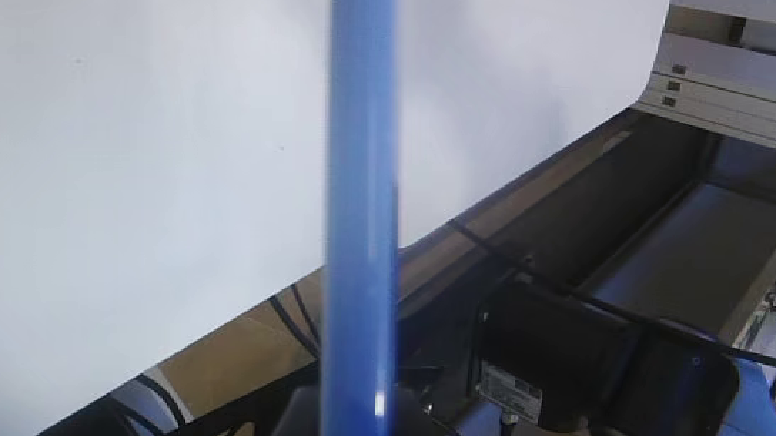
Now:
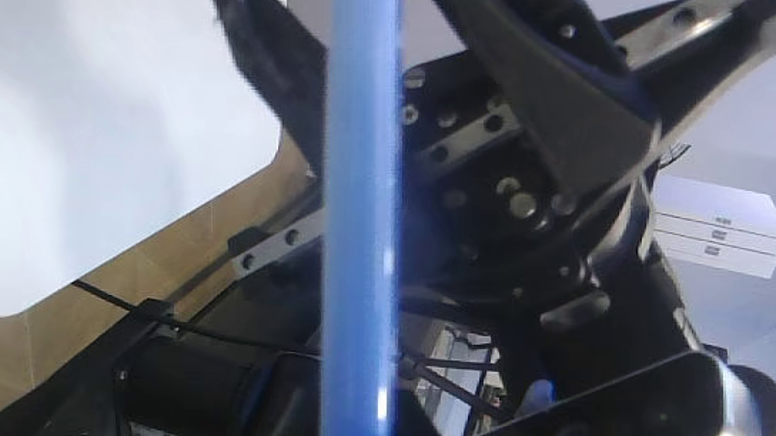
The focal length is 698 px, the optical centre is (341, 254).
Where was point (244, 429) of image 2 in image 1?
[608, 395]
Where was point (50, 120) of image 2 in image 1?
[463, 60]
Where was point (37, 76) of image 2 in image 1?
[462, 15]
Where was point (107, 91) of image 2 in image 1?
[513, 28]
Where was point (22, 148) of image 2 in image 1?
[437, 90]
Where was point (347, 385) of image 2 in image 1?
moved
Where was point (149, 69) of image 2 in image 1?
[552, 1]
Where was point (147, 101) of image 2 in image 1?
[544, 37]
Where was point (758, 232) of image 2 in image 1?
out of view
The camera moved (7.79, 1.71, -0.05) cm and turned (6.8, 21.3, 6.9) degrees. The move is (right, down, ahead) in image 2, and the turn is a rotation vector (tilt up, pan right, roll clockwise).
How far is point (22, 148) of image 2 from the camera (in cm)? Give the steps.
Same point in image 1: (437, 90)
Lens distortion: small
With the camera's turn undone = (437, 90) rotated by (-6.8, -21.3, -6.9) degrees = (159, 179)
Shift in x = 159 - 22 = 137 px
Pixels from centre = 159 - 341 = -182 px
Depth = (focal length × move right - pixels from centre × move ahead) / shift = (698 × 7.79 - (-182) × (-0.05)) / 137 = (5437.42 - 9.1) / 137 = 5428.32 / 137 = 39.6 cm
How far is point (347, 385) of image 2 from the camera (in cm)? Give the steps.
Same point in image 1: it moved, so can't triangulate
Depth ≈ 8.3 cm
